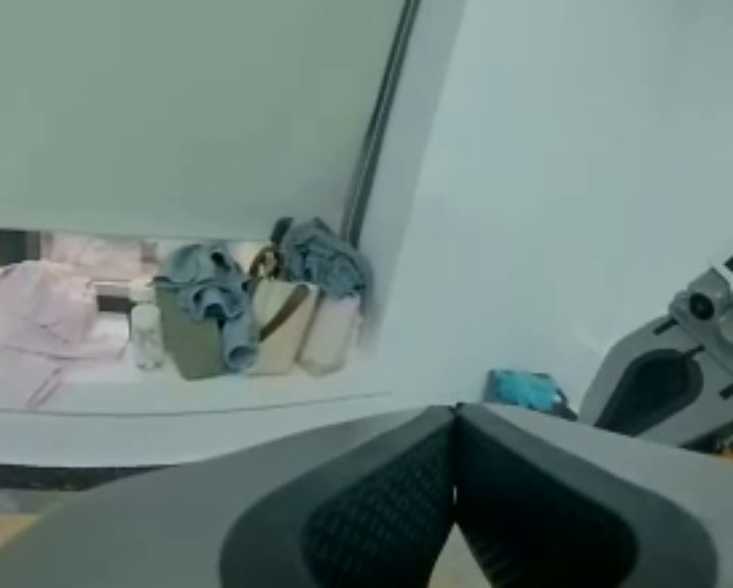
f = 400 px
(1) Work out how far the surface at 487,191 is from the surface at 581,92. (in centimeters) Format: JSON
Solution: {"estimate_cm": 47.5}
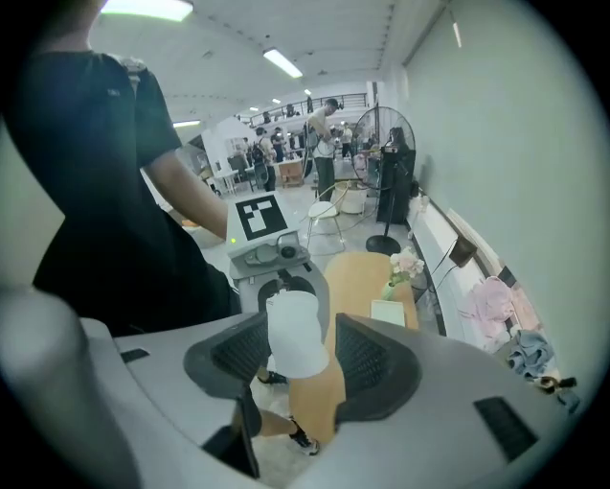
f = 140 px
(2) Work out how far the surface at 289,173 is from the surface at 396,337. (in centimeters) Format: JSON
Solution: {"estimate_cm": 449.7}
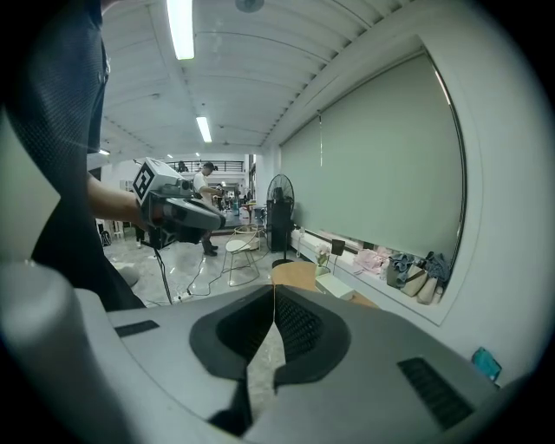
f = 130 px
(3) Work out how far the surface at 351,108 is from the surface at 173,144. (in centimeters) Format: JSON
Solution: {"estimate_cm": 432.8}
